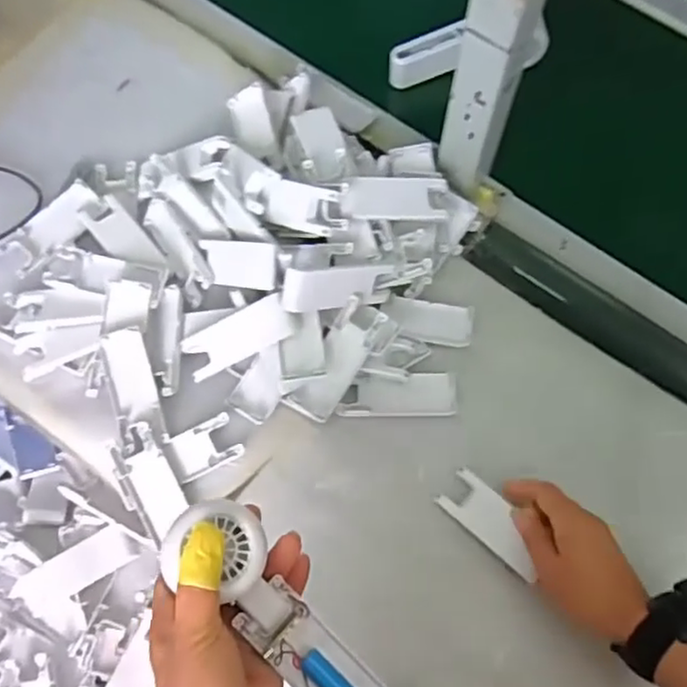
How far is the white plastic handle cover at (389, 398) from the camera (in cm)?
58.2
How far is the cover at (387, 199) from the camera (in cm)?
59.3
